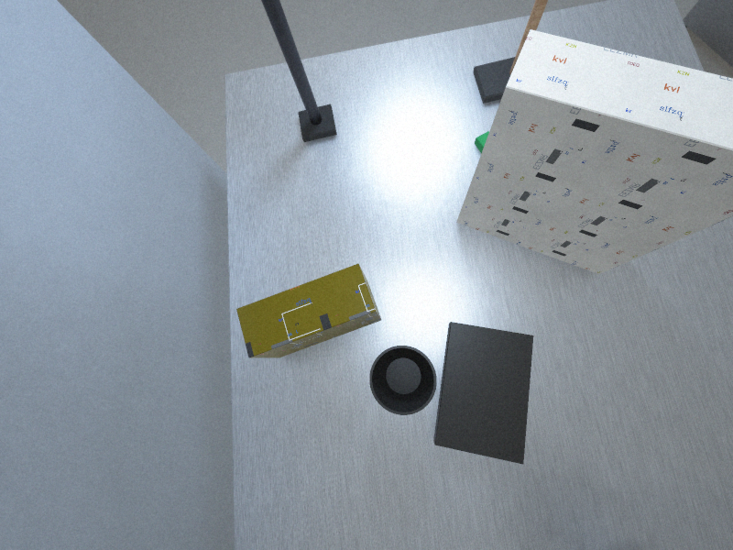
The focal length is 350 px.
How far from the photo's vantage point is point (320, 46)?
166.4 centimetres

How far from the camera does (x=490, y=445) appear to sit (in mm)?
428

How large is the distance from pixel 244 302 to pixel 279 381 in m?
0.132

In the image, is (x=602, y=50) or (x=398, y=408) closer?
(x=602, y=50)

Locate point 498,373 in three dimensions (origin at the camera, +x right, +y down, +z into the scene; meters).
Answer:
(0.169, 0.125, 0.445)

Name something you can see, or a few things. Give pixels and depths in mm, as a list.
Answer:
- box (485, 392): 442 mm
- cup (402, 379): 476 mm

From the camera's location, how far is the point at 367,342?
1.628 feet

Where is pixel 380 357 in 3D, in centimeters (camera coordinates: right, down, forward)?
(1.6, 9.5, 40.6)

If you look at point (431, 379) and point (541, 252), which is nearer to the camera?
point (431, 379)

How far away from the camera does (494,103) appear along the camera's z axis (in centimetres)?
56.1

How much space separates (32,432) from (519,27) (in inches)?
34.78

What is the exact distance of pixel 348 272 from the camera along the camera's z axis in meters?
0.418

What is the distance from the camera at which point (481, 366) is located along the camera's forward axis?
1.475 ft

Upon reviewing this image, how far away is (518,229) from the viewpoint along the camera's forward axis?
460mm

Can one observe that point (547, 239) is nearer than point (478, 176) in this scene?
No

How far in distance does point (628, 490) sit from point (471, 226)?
0.379 m

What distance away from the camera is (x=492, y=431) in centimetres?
43.1

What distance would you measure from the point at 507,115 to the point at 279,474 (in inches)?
19.50
